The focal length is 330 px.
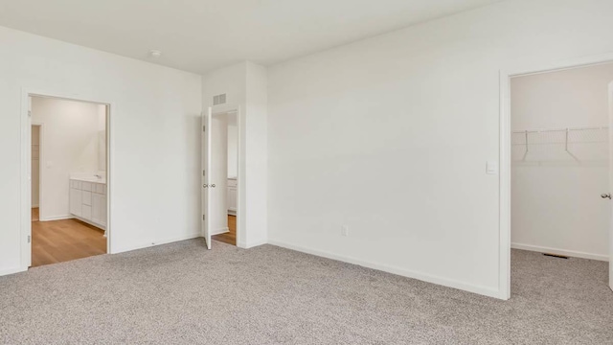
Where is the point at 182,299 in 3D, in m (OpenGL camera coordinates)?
(-1.09, -1.12, -2.89)

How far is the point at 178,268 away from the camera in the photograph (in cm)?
374

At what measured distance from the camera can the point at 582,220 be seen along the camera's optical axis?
4.25m

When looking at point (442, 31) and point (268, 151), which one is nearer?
point (442, 31)

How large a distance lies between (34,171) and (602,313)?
10.9m

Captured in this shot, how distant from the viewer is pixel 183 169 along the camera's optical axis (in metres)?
5.20

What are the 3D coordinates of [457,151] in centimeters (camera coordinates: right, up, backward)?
(146, 20, -318)

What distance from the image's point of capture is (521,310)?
266 cm

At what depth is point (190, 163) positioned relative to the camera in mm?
5289

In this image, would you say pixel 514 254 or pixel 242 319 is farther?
pixel 514 254

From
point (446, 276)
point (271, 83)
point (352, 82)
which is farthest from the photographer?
point (271, 83)

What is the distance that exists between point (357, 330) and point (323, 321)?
28cm

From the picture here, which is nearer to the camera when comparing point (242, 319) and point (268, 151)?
point (242, 319)

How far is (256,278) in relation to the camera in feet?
11.2

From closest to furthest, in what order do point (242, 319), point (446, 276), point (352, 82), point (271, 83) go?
point (242, 319), point (446, 276), point (352, 82), point (271, 83)

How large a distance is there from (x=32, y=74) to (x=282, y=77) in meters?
2.94

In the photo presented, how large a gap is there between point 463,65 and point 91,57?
173 inches

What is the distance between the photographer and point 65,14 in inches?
127

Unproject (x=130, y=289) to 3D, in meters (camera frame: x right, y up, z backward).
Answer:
(-1.67, -1.11, -3.11)

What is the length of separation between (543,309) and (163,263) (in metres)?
3.88

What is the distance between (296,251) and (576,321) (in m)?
2.97

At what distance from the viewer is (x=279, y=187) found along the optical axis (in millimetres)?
4773

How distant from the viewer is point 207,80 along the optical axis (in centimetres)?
527
